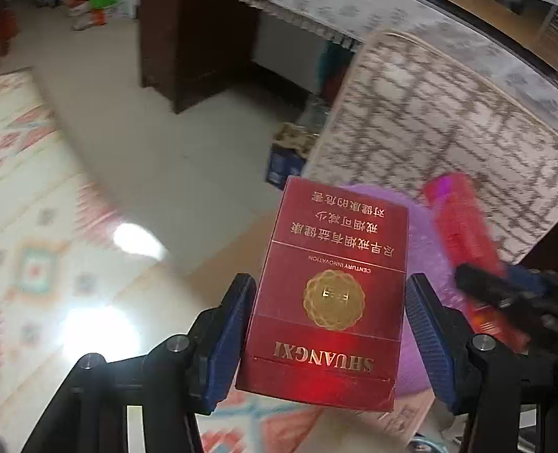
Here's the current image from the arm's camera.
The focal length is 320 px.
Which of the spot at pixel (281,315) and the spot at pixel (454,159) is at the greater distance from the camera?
The spot at pixel (454,159)
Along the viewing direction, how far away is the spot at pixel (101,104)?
~146.0 cm
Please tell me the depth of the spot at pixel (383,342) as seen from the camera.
~10.6 cm
